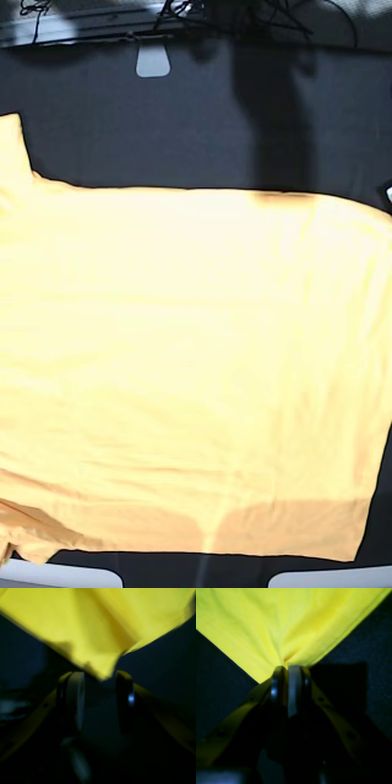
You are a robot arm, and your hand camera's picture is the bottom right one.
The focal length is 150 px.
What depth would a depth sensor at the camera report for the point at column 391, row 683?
10 centimetres
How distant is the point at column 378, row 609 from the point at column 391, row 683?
5 centimetres
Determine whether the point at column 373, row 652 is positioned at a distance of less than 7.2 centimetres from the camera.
Nope
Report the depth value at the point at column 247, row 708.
8 centimetres
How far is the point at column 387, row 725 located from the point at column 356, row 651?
5 centimetres
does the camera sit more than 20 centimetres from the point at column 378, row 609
Nope
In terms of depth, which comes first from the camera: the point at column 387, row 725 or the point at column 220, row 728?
The point at column 220, row 728
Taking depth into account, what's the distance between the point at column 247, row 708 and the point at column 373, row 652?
9 centimetres
